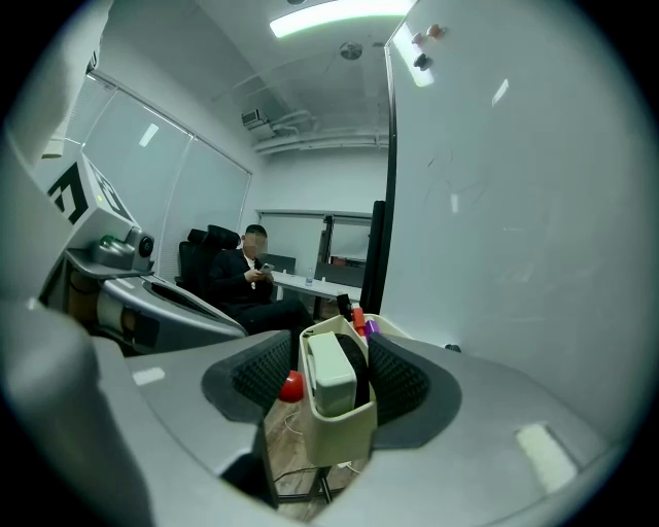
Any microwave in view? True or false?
false

